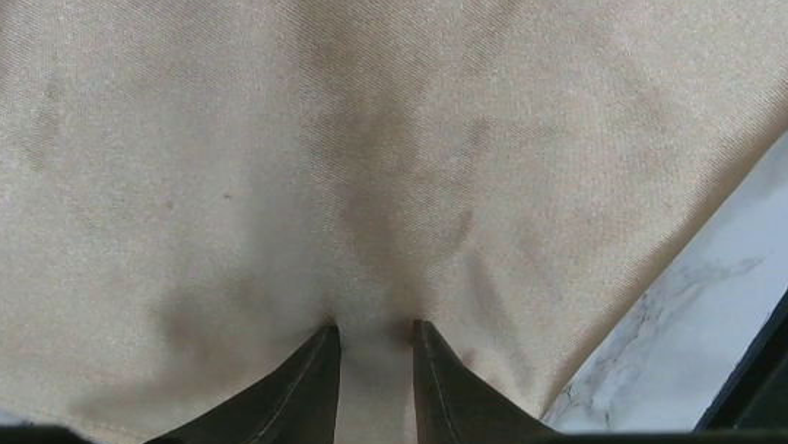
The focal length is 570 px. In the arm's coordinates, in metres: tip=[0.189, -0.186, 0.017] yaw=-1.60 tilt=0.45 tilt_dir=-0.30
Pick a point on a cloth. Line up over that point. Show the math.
Cloth: at (225, 129)
Where the gripper would land: (370, 321)
Error right in the picture ≈ -0.032 m
Error up in the picture ≈ 0.054 m
Picture right, in the arm's axes = (cos(yaw), sin(yaw)) = (cos(-1.60), sin(-1.60)) = (-0.029, -1.000)
Picture up, in the arm's axes = (-sin(yaw), cos(yaw)) = (1.000, -0.029)
Move = error right × picture right + error up × picture up = -0.032 × (-0.029, -1.000) + 0.054 × (1.000, -0.029) = (0.055, 0.030) m
New position = tip + move = (0.189, -0.186) + (0.055, 0.030) = (0.244, -0.156) m
Distance to move = √(0.055² + 0.030²) = 0.063 m
Lined up before the move (within 0.02 m)? 0.063 ≥ 0.02, so no
